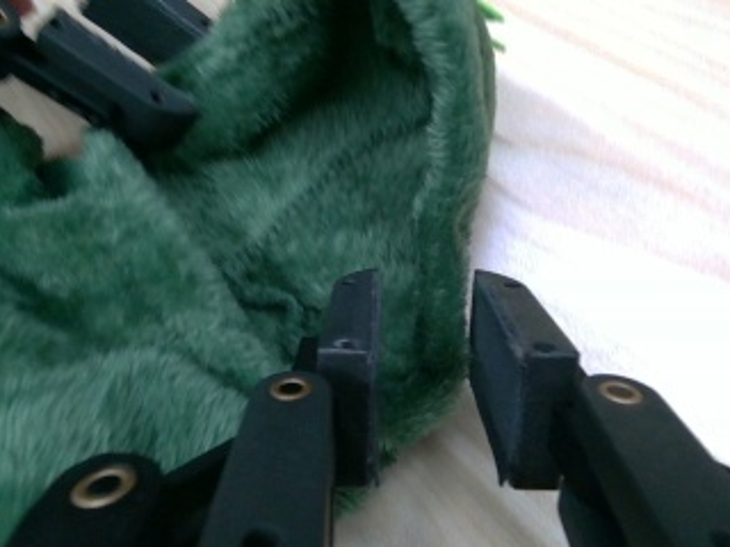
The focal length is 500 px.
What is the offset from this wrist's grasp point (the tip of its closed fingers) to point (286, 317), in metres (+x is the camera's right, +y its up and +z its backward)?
(-0.031, -0.005, -0.014)

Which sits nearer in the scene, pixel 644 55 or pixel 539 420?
pixel 539 420

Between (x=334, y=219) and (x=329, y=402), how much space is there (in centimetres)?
7.4

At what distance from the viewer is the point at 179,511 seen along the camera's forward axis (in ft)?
0.199

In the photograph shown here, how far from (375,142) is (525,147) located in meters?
0.046

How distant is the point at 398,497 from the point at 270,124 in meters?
0.113

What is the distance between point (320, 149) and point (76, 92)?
0.219ft

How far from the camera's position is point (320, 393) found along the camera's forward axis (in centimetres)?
6.7

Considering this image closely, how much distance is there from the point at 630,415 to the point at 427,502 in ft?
0.226

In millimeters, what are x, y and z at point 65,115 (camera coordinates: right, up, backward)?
(-114, 60, -190)

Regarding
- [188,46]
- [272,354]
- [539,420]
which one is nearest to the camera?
[539,420]

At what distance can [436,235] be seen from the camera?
0.100 meters

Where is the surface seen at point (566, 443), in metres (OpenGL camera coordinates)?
(0.029, -0.024, -0.070)

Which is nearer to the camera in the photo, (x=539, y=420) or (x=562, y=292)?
(x=539, y=420)

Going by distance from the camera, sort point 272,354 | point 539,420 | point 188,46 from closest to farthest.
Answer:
point 539,420, point 272,354, point 188,46

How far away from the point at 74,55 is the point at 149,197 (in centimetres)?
4.0

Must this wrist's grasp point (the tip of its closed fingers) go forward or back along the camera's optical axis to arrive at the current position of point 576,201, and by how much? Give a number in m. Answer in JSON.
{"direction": "forward", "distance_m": 0.027}

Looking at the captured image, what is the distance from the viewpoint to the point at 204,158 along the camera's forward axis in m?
0.157

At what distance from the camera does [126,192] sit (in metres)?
0.125

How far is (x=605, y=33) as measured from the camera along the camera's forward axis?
0.517 feet

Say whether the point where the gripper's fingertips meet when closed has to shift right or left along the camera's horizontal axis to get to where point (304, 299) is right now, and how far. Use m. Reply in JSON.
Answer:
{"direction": "left", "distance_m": 0.026}

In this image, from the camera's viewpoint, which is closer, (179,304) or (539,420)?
(539,420)

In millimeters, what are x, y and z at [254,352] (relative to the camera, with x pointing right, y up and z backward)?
(-25, -18, -115)

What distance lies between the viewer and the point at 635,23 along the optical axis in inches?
6.17

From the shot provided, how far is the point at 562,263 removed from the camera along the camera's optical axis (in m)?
0.133

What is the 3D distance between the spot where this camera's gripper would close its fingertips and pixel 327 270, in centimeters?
2.6

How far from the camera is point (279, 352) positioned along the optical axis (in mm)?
121
